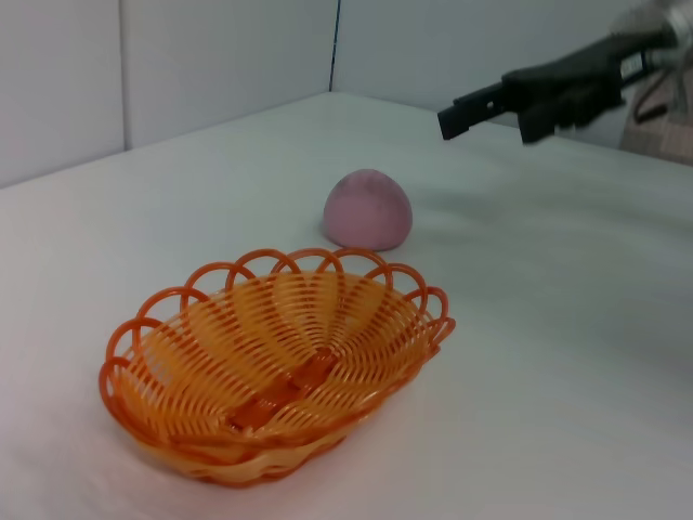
> Check the photo: how much farther is pixel 522,235 than pixel 297,348?
1) 32.6 cm
2) 17.4 cm
3) 4.9 cm
4) 9.3 cm
2
> How far does the camera sit from pixel 488,450?
1) 27.9 cm
2) 12.9 cm
1
> Along the viewing direction, how far away is pixel 50,423?
1) 52.0 cm
2) 26.8 cm
2
> I need to know which of pixel 47,225 and pixel 297,363 is farther from the camera.
1) pixel 297,363
2) pixel 47,225
2
